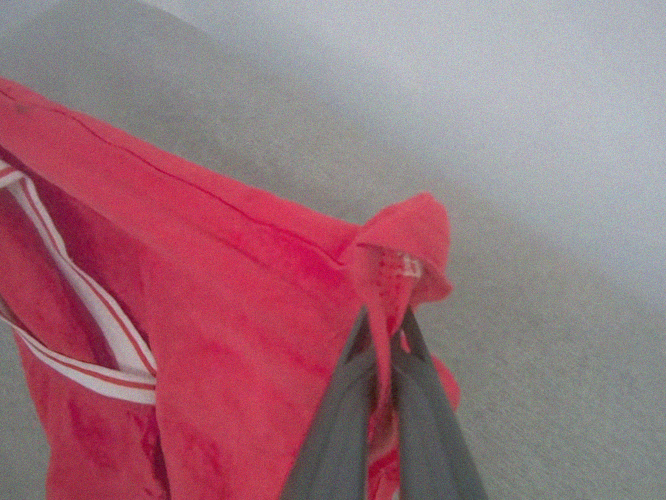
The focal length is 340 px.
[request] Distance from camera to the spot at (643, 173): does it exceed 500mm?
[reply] no
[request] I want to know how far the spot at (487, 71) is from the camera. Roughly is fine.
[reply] 341mm
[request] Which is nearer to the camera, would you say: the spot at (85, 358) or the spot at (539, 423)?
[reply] the spot at (539, 423)
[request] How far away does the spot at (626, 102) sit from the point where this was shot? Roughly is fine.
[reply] 279mm
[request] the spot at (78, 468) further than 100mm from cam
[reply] yes
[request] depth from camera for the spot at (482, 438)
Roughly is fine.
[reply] 236mm
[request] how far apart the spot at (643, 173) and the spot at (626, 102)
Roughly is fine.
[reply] 81mm
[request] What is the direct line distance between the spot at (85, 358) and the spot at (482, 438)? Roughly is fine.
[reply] 301mm
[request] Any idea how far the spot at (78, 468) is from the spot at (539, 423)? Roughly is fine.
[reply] 333mm
